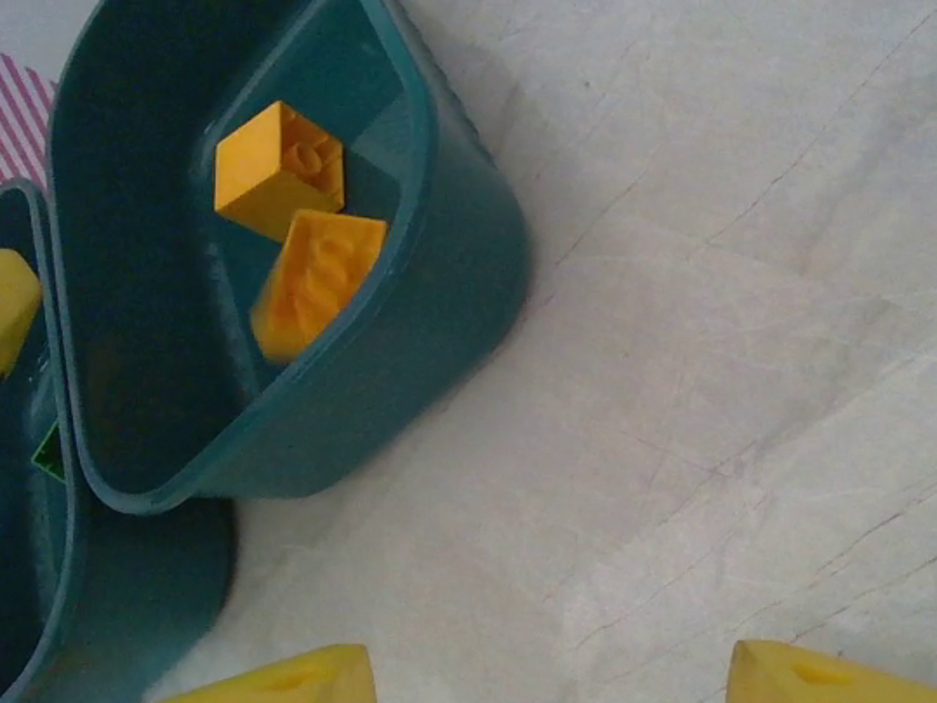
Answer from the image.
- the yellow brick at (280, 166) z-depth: 9.7 inches
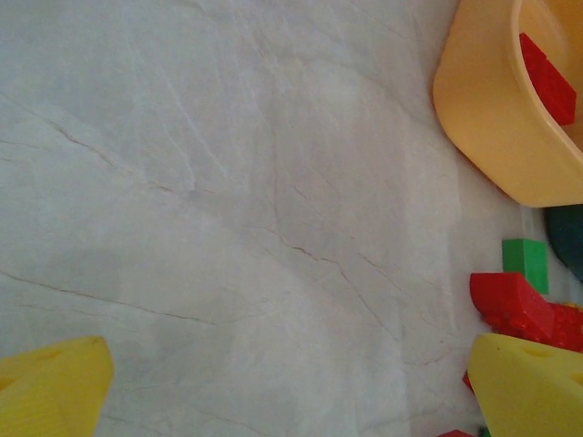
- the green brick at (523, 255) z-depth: 9.9 inches
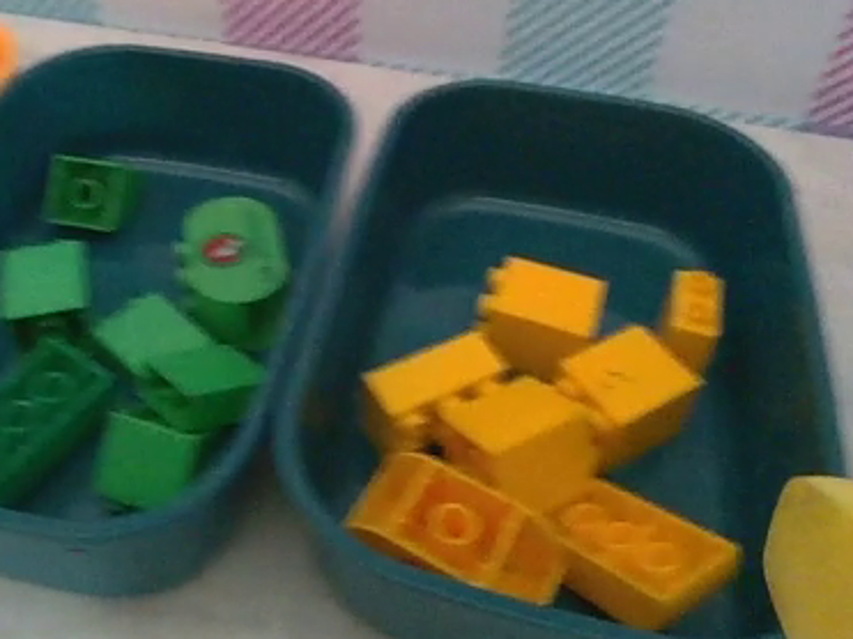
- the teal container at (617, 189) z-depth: 16.4 inches
